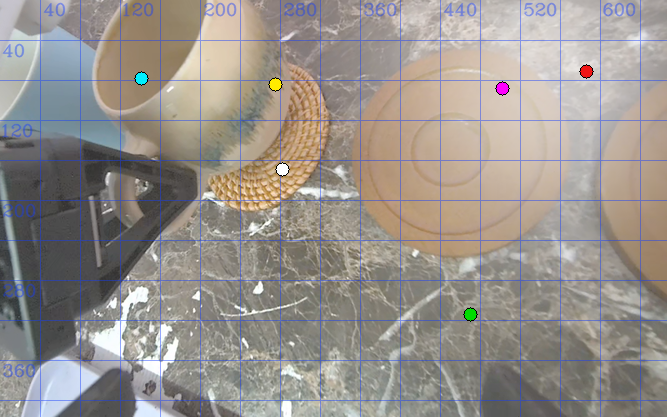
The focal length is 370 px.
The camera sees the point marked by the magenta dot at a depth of 19.9cm.
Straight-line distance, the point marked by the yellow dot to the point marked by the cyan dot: 9.0cm.
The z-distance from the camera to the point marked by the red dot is 19.6cm.
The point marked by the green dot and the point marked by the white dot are 13.8cm apart.
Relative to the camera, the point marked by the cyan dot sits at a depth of 21.2cm.
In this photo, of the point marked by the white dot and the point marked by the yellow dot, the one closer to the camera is the point marked by the yellow dot.
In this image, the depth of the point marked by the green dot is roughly 19.6cm.
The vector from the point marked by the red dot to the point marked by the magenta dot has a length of 4.1cm.
